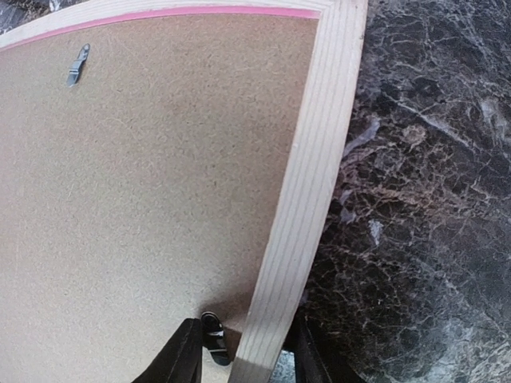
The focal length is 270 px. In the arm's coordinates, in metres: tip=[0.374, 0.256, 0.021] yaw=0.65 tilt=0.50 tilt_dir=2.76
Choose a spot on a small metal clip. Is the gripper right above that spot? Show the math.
Small metal clip: at (75, 71)
Where the gripper would land: (249, 330)
Offset right in the picture: about -0.095 m
Offset up in the picture: about 0.116 m
Picture right, in the arm's axes = (cos(yaw), sin(yaw)) = (cos(0.65), sin(0.65)) = (0.796, 0.605)
Picture up, in the arm's axes = (-sin(yaw), cos(yaw)) = (-0.605, 0.796)
Move = offset right * picture right + offset up * picture up = -0.095 * (0.796, 0.605) + 0.116 * (-0.605, 0.796) = (-0.146, 0.035) m
New position = tip + move = (0.374, 0.256) + (-0.146, 0.035) = (0.228, 0.291) m
Distance to move = sqrt((-0.146)^2 + 0.035^2) = 0.150 m
Lined up (within 0.02 m)? 0.150 >= 0.02, so no
